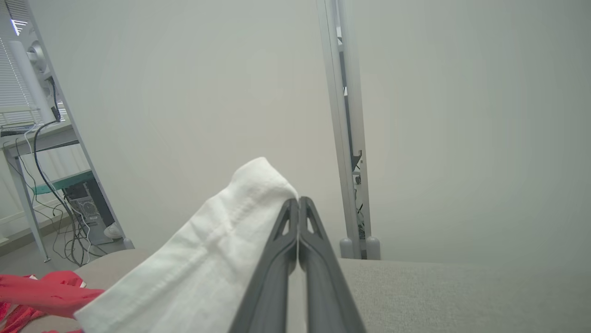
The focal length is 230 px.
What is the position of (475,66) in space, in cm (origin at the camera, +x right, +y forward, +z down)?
(37.1, 45.5, -24.4)

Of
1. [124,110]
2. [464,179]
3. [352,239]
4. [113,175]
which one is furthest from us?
[113,175]

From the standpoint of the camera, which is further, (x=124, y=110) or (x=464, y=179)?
(x=124, y=110)

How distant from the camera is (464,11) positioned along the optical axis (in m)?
0.43

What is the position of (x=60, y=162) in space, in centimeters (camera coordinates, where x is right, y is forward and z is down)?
(-237.2, 223.1, -22.9)

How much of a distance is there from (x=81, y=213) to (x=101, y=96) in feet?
3.95

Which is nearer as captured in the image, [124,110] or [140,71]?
[140,71]

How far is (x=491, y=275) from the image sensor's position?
31.7 cm

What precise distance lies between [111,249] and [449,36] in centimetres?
200.6

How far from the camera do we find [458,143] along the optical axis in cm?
51.3

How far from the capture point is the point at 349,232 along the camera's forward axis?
682 mm

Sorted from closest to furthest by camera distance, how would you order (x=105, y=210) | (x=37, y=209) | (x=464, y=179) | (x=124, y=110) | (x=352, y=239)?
(x=464, y=179) → (x=352, y=239) → (x=124, y=110) → (x=105, y=210) → (x=37, y=209)

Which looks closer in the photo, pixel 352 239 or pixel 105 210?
pixel 352 239

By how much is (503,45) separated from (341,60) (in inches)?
12.64

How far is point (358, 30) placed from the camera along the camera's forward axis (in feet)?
1.64

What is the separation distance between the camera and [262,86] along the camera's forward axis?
605mm

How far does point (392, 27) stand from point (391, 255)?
58.0cm

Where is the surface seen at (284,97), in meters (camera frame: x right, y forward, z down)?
(-0.027, 0.599, -0.229)

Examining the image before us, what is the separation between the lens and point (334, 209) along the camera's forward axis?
2.189 ft

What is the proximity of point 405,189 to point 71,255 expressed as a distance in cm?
213.1

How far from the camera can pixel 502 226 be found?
0.54 metres

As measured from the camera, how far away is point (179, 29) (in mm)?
617

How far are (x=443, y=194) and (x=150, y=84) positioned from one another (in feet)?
2.94
